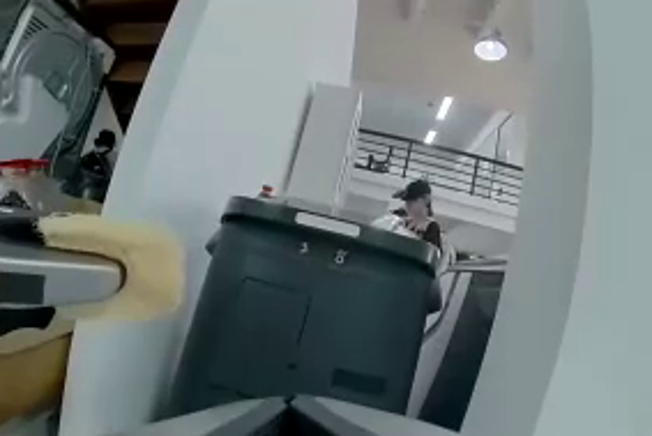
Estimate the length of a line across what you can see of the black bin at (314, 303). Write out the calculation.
Actual span ≈ 50.9 cm
Edges: (199, 297), (415, 357)
Span in the image = √((415 - 199)² + (357 - 297)²) = 224 px
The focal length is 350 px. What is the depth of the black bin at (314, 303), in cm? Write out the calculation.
Depth = focal length · actual span / span in the image = 350 · 50.9 / 224 = 79.5 cm
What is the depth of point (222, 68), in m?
0.910
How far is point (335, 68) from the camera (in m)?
2.419
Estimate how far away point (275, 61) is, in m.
1.275
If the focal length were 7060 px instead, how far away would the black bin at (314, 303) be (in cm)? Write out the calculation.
Depth = focal length · actual span / span in the image = 7060 · 50.9 / 224 = 1604.3 cm
